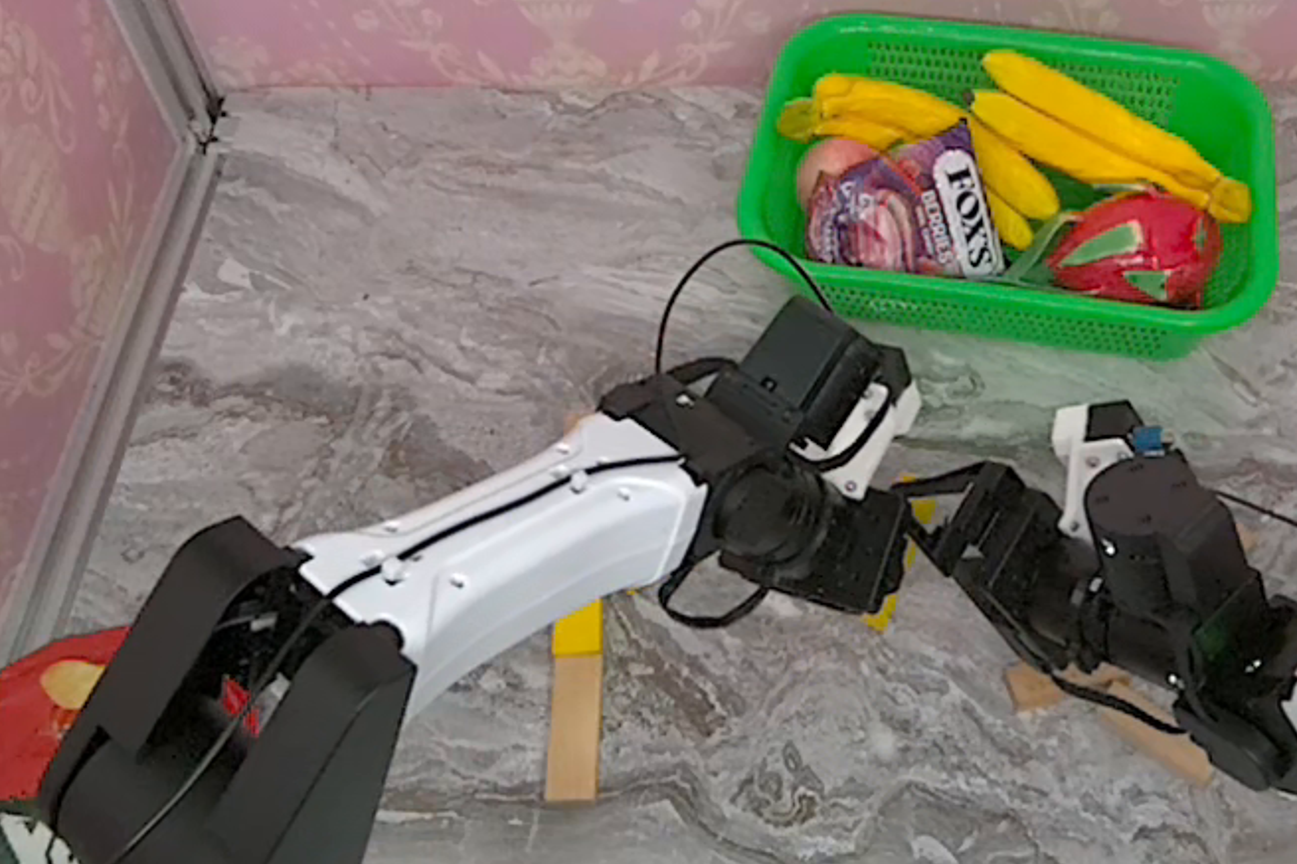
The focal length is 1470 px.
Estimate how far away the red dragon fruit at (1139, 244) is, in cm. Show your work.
Opposite edges: (1058, 227), (1220, 261)
Physical size: about 11.5 cm
Apparent size = sqrt((1220 - 1058)^2 + (261 - 227)^2) = 166 px
Depth = focal length * physical size / apparent size = 1470 * 11.5 / 166 = 101.8 cm
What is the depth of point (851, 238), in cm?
105.6
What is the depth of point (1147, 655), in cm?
74.2
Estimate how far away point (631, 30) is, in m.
1.205
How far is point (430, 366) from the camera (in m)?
1.064
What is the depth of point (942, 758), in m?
0.885
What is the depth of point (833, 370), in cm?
72.4
